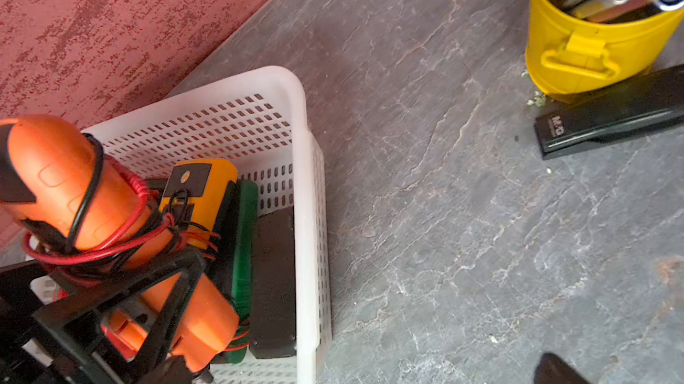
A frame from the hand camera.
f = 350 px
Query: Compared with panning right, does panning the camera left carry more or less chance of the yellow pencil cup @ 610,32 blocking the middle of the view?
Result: Less
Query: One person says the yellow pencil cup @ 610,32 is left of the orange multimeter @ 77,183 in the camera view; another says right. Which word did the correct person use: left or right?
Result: Right
